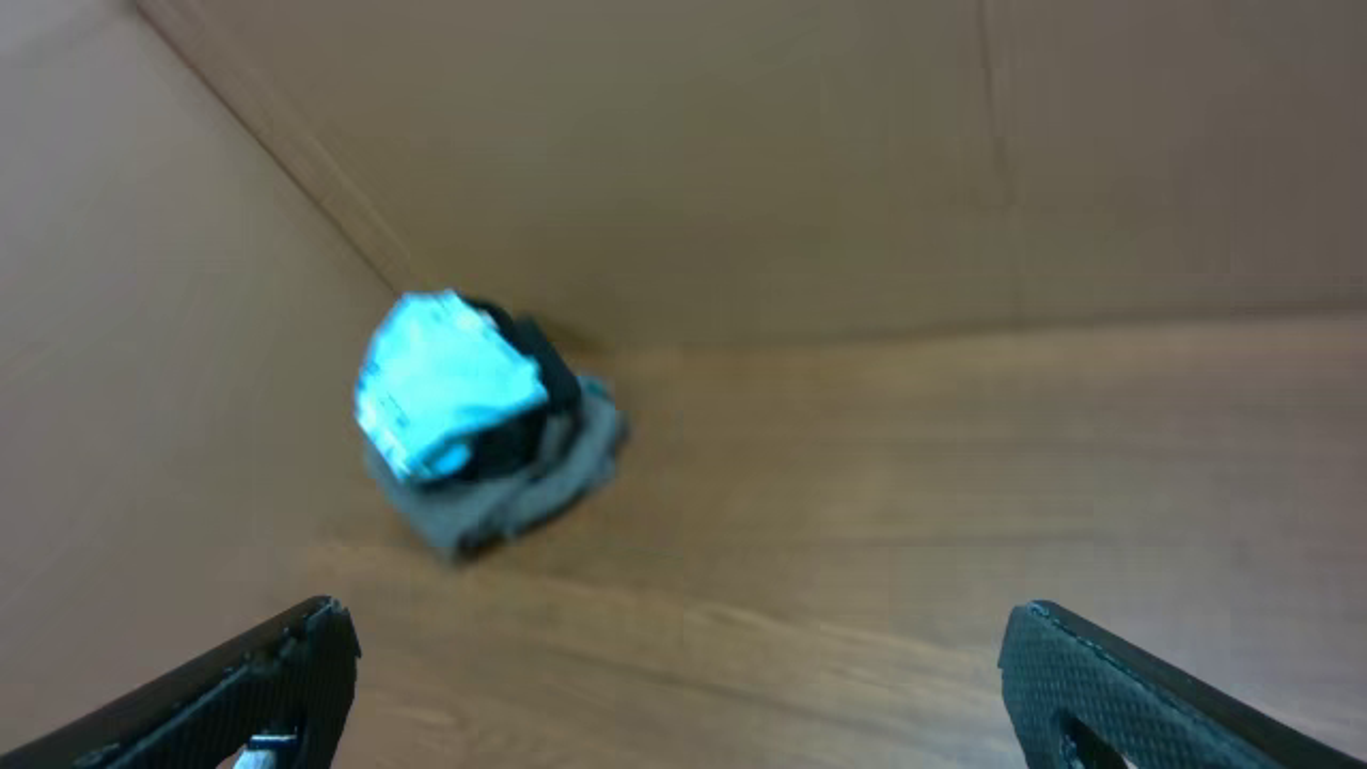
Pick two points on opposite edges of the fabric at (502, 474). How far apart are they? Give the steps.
Real size ≈ 27.6 cm
Edge pixels: (399, 506), (619, 439)
Size in the image = √((619 - 399)² + (506 - 439)²) = 230 px
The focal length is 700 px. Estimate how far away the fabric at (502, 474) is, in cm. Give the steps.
Distance from the camera = focal length × real size / size in the image = 700 × 27.6 / 230 = 84.0 cm
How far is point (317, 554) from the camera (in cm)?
99.3
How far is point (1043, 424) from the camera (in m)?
0.66
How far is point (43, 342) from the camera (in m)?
0.78
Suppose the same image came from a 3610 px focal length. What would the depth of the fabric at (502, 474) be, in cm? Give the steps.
Distance from the camera = focal length × real size / size in the image = 3610 × 27.6 / 230 = 433.2 cm
